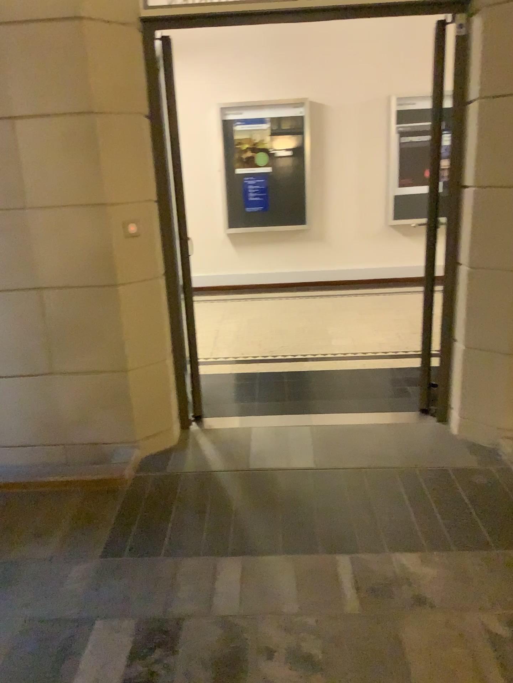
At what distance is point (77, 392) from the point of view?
2.91 meters

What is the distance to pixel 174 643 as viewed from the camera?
1810mm

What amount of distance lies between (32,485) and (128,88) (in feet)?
6.35

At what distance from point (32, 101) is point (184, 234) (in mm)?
987

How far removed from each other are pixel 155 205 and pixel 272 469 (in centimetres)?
144

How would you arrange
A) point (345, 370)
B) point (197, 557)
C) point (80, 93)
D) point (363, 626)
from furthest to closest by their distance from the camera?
point (345, 370), point (80, 93), point (197, 557), point (363, 626)

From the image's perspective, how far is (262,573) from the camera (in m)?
2.10

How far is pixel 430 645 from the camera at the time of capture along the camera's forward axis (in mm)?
1766

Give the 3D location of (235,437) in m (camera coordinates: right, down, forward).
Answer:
(-0.11, 0.58, 3.16)

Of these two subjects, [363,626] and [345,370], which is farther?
[345,370]

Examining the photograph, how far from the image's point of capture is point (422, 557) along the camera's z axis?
214 centimetres

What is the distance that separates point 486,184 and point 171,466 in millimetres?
2088

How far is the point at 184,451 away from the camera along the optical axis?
10.0ft

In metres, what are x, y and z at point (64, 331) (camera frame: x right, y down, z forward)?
(-0.95, -0.02, 2.82)

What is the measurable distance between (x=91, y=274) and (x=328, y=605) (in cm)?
179

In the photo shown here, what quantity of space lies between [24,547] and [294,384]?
211 cm

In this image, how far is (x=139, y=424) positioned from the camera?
9.75 feet

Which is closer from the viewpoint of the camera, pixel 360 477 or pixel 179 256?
pixel 360 477

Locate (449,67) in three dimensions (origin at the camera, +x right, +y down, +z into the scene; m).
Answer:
(0.93, -1.29, 2.72)

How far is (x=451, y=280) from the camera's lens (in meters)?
3.00

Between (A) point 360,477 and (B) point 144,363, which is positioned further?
(B) point 144,363

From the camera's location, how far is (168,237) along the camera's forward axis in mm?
3045

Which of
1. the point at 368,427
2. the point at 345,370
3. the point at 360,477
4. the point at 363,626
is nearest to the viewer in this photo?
the point at 363,626
